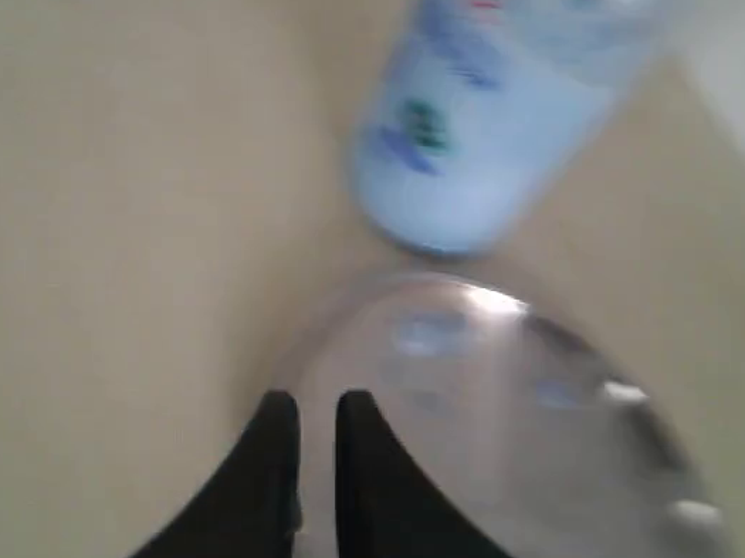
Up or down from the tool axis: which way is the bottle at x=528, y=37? up
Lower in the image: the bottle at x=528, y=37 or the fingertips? the fingertips
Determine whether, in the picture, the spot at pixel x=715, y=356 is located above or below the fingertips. above
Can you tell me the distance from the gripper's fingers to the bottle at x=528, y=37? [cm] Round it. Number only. 18
